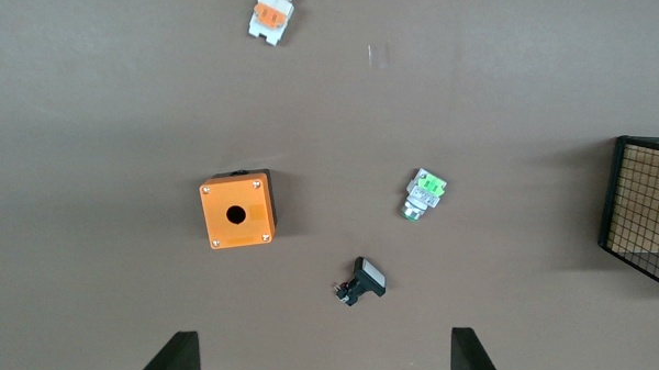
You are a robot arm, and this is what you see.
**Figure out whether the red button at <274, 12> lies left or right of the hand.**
left

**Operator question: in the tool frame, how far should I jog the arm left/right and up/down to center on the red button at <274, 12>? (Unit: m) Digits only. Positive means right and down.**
(-0.082, -0.221)

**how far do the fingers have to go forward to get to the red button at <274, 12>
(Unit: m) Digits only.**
0.336

